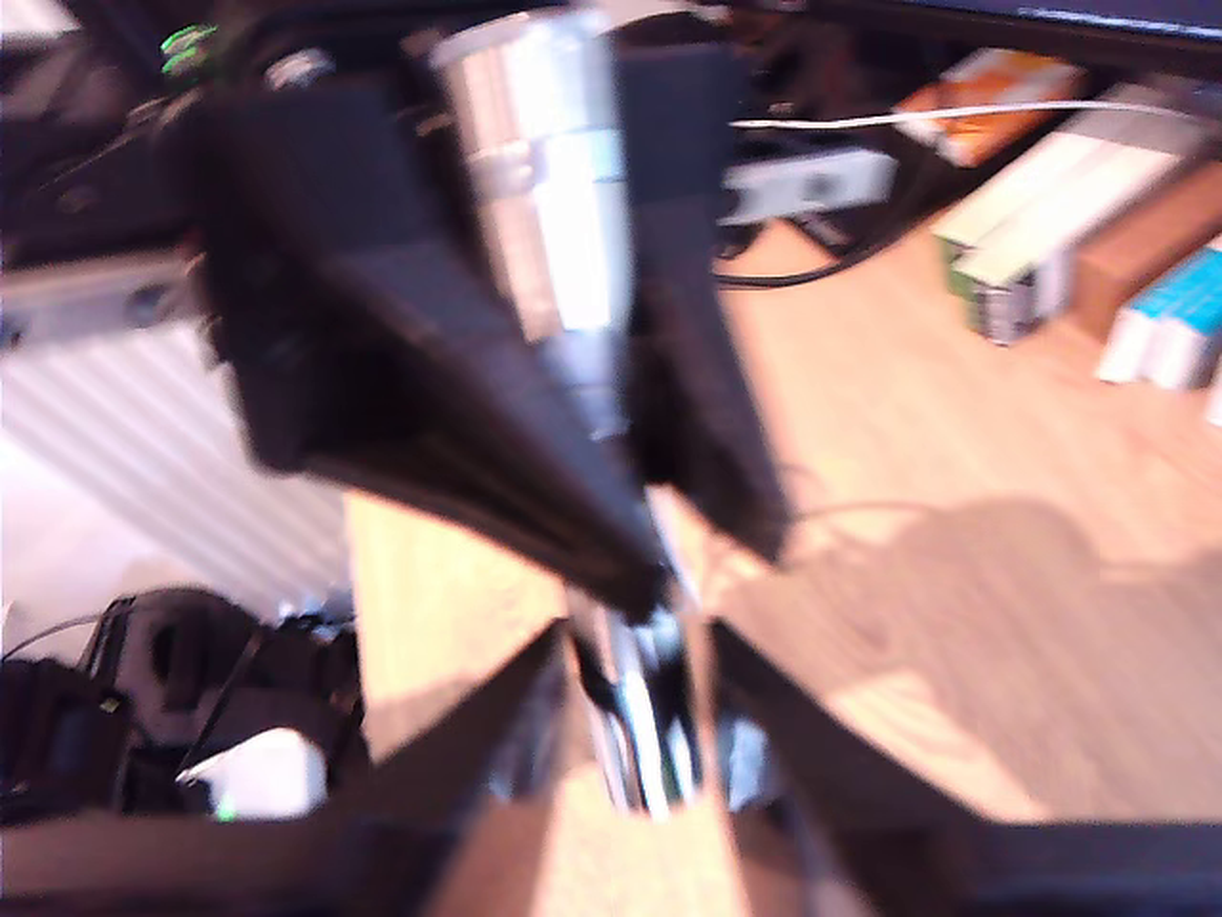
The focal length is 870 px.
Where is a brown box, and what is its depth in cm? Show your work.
Position in the image: (1177, 218)
Endpoints: (1122, 216), (1171, 267)
Size in the image = √((1171 - 1122)² + (267 - 216)²) = 71 px
Actual size ≈ 3.9 cm
Depth = focal length · actual size / size in the image = 870 · 3.9 / 71 = 47.8 cm
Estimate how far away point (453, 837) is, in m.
0.074
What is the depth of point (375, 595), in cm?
56.6
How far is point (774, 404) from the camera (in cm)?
54.5
